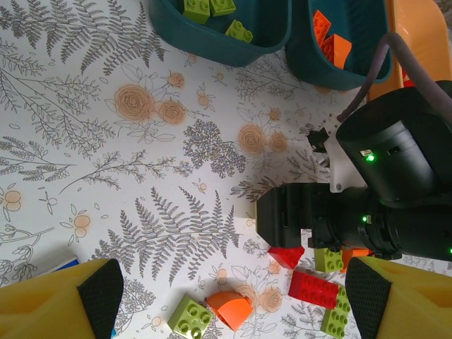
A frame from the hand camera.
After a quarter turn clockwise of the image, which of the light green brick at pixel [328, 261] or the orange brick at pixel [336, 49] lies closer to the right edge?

the orange brick

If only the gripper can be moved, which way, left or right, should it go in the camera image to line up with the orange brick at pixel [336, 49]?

right

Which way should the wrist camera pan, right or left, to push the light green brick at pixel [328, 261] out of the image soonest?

left

